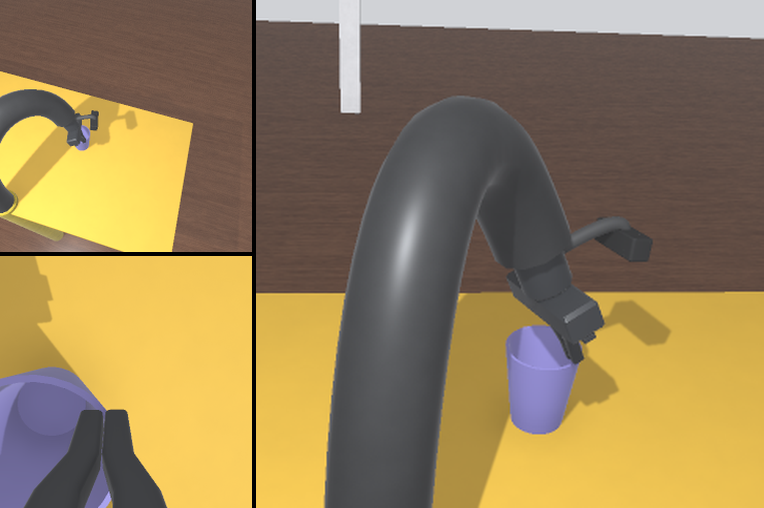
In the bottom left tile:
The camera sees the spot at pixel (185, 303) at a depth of 20.8cm.
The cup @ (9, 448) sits 17.0cm from the camera.
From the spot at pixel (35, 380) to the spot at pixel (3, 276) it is 11.2cm.
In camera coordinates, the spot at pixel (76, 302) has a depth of 19.4cm.
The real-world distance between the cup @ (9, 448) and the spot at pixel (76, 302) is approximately 10.8cm.
